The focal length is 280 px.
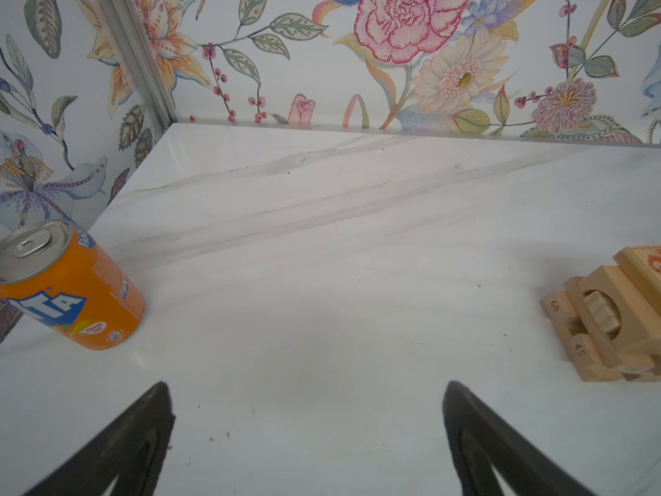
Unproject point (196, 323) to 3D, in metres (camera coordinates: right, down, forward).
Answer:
(-0.139, 0.073, 0.280)

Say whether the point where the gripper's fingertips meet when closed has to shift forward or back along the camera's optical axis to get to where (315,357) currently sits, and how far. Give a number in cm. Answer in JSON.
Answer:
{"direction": "forward", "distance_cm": 17.2}

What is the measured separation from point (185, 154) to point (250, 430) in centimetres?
40.5

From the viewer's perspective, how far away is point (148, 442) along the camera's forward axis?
80 millimetres

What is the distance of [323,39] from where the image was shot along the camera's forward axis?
0.44 meters

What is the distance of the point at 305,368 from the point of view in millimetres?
261

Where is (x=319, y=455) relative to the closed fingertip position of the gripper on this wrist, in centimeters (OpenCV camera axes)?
(-0.1, 10.5, 12.9)

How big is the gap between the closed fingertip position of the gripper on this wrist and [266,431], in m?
0.17

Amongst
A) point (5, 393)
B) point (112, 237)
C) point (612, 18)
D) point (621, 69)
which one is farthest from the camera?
point (621, 69)

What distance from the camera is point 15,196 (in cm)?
30.4

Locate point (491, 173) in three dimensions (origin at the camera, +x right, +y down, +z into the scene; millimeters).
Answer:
(241, -106, 439)

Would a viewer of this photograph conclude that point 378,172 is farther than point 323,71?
No

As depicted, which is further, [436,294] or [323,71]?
[323,71]

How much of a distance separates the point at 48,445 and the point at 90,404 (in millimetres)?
35

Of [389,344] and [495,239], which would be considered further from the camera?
[495,239]

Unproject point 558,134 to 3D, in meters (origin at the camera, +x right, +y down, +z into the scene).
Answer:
(0.408, -0.193, 0.532)

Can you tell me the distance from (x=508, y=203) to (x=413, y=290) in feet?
0.66

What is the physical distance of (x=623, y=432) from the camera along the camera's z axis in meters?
0.25

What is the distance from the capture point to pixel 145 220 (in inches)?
14.12

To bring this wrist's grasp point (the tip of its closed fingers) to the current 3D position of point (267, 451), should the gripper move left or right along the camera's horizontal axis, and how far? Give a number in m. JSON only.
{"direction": "left", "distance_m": 0.043}

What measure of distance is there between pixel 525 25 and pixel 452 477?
0.55m

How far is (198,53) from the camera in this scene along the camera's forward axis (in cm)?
46.1

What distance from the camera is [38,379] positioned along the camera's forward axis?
0.789ft

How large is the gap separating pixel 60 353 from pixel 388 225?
15.00 inches

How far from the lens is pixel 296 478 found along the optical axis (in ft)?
0.70

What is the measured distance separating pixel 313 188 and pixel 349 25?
249 mm

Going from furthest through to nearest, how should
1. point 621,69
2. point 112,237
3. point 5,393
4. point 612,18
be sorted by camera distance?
point 621,69 → point 612,18 → point 112,237 → point 5,393
